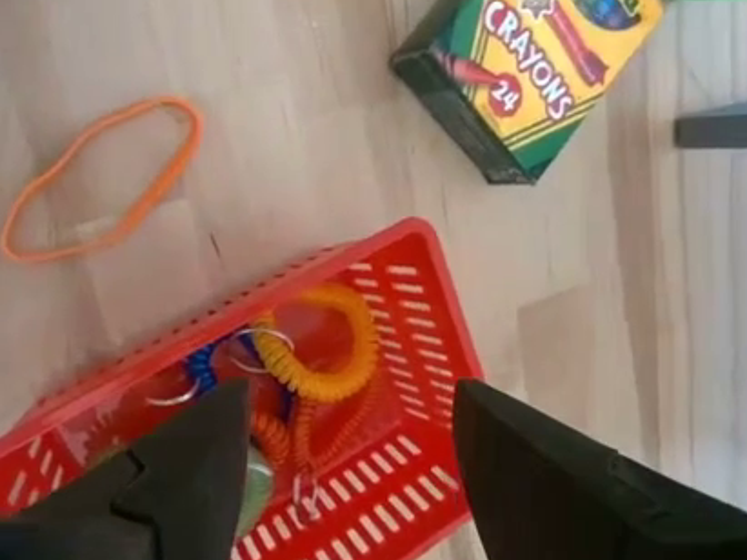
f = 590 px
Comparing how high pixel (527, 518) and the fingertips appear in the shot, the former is lower.
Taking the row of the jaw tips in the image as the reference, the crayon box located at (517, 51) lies above it.
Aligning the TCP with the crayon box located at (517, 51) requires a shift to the right.
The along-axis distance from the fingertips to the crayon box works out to 0.144m.
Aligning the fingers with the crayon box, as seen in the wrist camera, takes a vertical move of 0.066m up.
